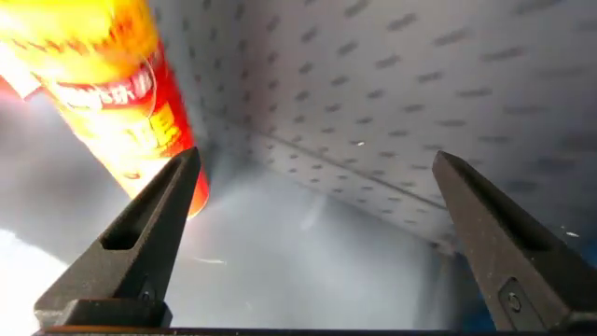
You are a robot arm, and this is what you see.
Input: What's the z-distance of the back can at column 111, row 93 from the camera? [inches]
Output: The camera is 4.5 in from the back can at column 111, row 93.
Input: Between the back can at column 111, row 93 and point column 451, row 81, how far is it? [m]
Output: Straight line: 0.160 m.
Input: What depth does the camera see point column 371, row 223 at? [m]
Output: Roughly 0.320 m.
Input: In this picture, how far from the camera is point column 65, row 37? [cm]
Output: Somewhere near 9.4 cm.
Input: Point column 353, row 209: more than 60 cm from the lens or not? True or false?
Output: false
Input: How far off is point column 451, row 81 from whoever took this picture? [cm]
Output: I'd say 16.0 cm.
